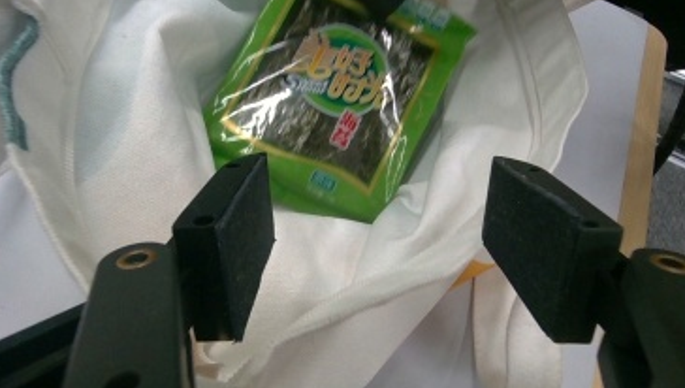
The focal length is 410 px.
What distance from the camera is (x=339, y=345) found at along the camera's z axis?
0.145 m

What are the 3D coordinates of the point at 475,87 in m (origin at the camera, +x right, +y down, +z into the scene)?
(0.079, -0.063, 0.240)

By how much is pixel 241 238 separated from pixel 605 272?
7.2 cm

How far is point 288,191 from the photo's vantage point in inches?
8.08

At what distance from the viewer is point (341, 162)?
0.702ft

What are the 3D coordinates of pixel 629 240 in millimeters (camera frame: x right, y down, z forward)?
(184, 30, 256)

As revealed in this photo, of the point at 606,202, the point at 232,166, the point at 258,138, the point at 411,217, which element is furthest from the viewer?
the point at 606,202

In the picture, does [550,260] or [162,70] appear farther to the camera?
[162,70]

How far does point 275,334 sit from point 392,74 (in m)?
0.150

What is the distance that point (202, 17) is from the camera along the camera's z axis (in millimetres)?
179

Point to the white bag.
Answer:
(125,168)

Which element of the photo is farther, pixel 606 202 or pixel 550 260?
pixel 606 202

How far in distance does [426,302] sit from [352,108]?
112 mm

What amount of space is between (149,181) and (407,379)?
14.2 centimetres

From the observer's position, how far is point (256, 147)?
20.9cm

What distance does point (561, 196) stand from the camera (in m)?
0.083

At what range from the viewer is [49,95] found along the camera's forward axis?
11.9 centimetres

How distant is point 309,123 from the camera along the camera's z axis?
215 millimetres

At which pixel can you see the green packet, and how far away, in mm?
(343, 93), 220 mm
